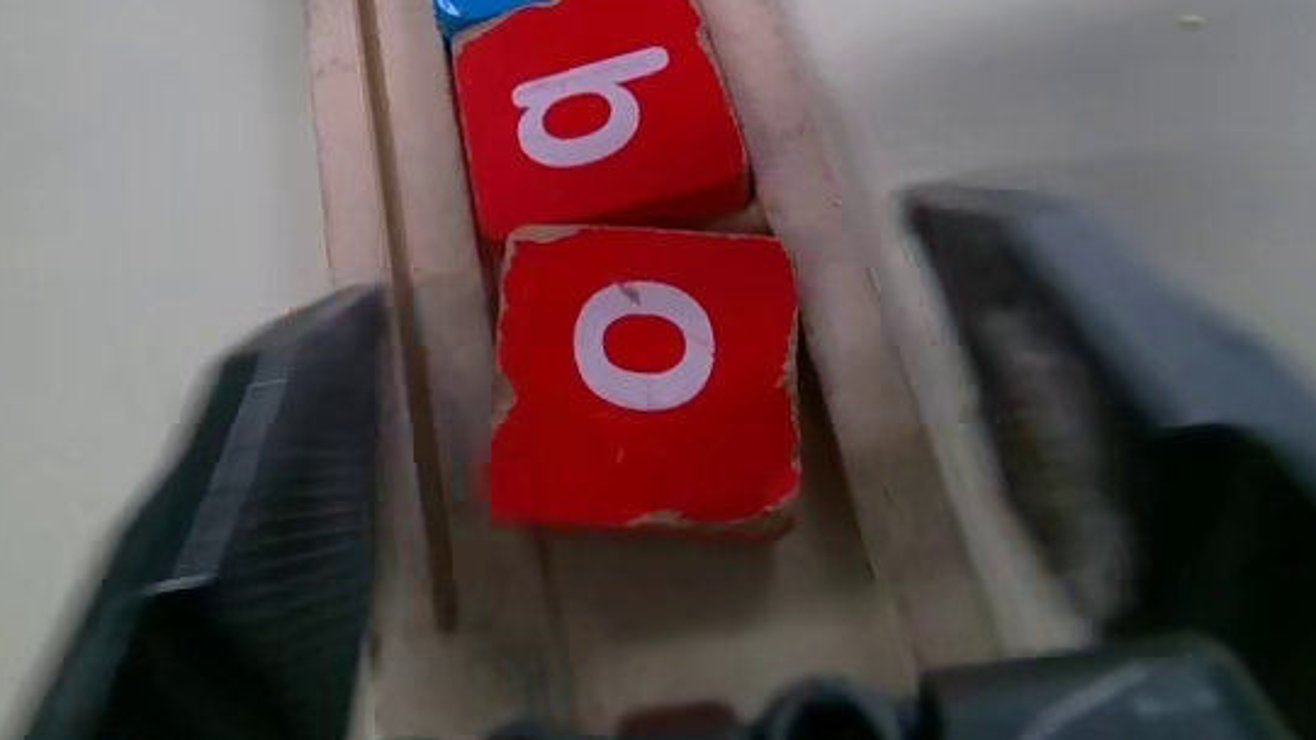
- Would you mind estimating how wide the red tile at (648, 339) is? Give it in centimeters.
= 2.7
